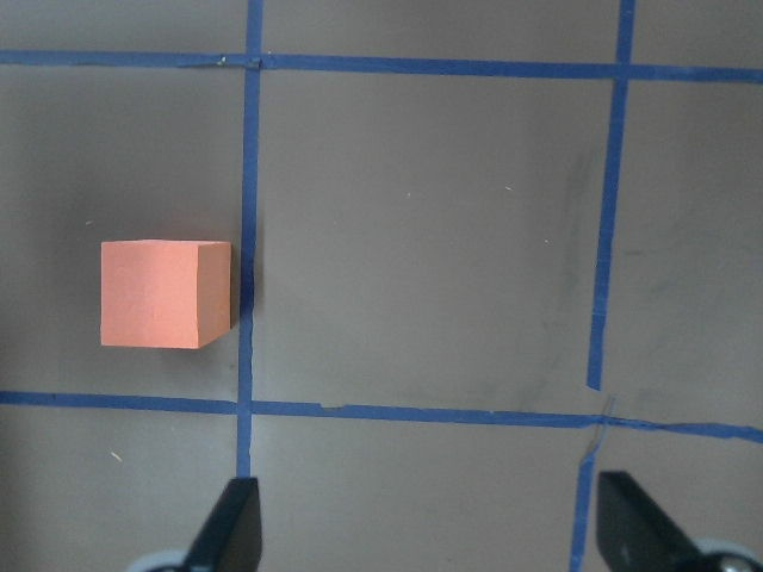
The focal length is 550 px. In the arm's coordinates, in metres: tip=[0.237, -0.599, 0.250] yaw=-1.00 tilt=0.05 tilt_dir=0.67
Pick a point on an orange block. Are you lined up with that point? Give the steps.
Orange block: at (165, 288)
Spot straight below the gripper: (405, 350)
Error right in the picture ≈ -0.144 m
Error up in the picture ≈ 0.051 m
Picture right, in the arm's axes = (cos(yaw), sin(yaw)) = (cos(-1.00), sin(-1.00)) = (0.540, -0.841)
Picture up, in the arm's axes = (-sin(yaw), cos(yaw)) = (0.841, 0.540)
Move = error right × picture right + error up × picture up = -0.144 × (0.540, -0.841) + 0.051 × (0.841, 0.540) = (-0.035, 0.149) m
New position = tip + move = (0.237, -0.599) + (-0.035, 0.149) = (0.202, -0.450) m
Distance to move = √((-0.035)² + 0.149²) = 0.153 m
Lined up (within 0.02 m)? 0.153 ≥ 0.02, so no
